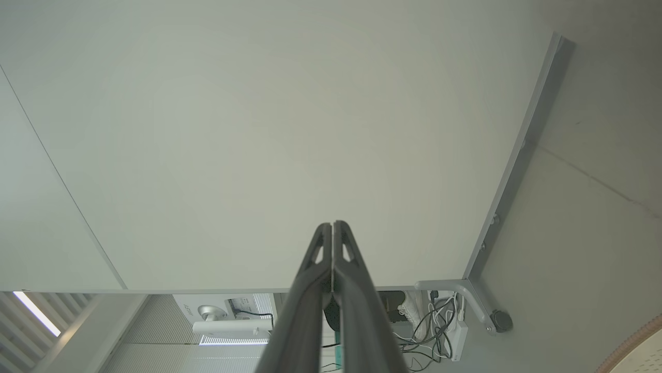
Operator: Estimate how far from the lens point <397, 147> is.
Robot: 628 mm
Operator: Give me the range from the camera to point <300, 128>.
Robot: 595 mm
Operator: Point <455, 122> further away than point <313, 215>? Answer yes or no.
Robot: no
Operator: Estimate the distance between the camera and point <525, 300>.
Robot: 701 mm
Operator: Estimate the distance between the camera and point <67, 126>.
Robot: 563 mm
